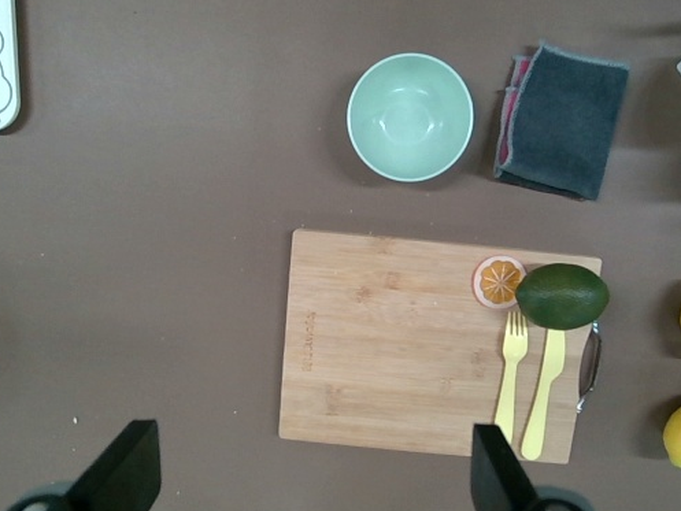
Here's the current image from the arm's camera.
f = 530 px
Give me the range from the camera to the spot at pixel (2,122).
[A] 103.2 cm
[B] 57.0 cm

B

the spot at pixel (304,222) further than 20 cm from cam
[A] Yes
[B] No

A

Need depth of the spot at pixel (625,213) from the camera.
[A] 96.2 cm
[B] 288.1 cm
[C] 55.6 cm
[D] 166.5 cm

C

